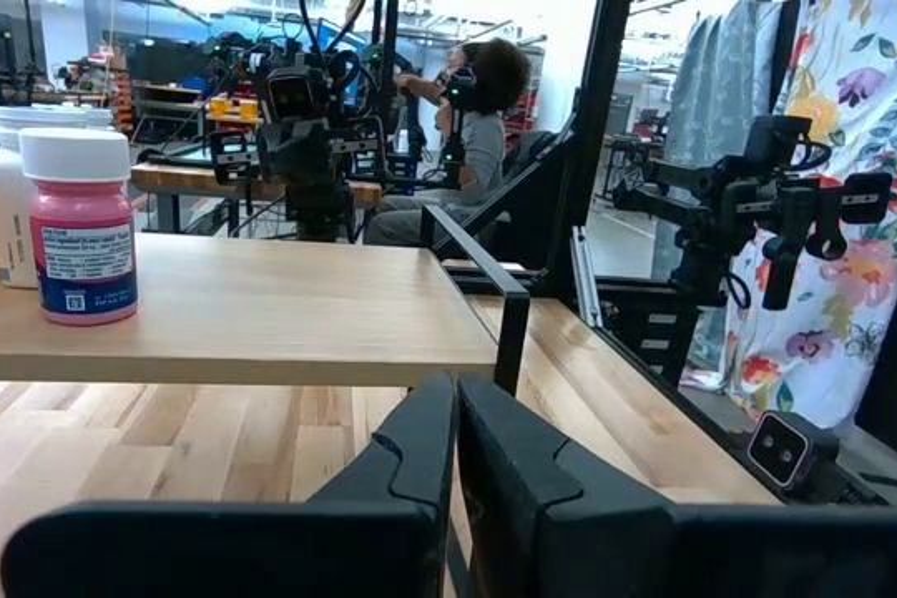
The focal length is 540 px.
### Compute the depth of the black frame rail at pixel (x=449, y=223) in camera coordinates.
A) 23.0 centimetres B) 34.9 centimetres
B

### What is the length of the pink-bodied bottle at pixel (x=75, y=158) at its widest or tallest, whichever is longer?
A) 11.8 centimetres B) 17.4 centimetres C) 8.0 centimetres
C

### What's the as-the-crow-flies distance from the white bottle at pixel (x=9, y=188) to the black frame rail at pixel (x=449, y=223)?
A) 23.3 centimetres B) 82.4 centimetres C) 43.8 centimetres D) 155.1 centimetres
A

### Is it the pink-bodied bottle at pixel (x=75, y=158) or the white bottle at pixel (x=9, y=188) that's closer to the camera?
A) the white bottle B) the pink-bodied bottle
B

